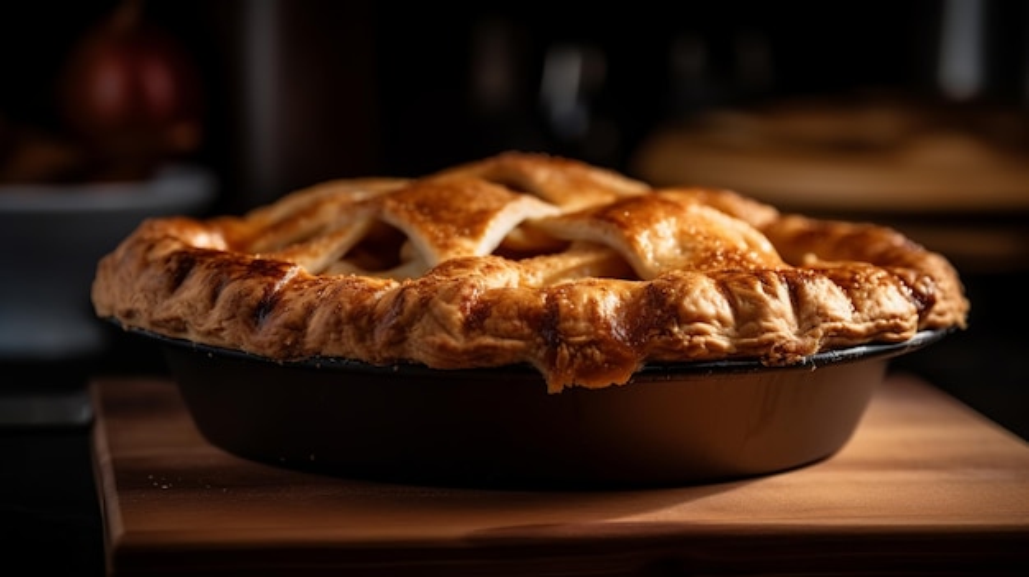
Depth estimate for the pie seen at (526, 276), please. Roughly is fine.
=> 73 cm.
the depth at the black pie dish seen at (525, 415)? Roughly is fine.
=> 70 cm.
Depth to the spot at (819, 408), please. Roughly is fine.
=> 74 cm.
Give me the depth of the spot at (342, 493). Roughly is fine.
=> 71 cm.
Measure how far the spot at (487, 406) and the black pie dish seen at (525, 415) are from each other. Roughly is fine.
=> 1 cm.
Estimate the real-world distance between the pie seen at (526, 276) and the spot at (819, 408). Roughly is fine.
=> 9 cm.
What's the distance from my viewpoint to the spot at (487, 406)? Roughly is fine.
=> 70 cm.
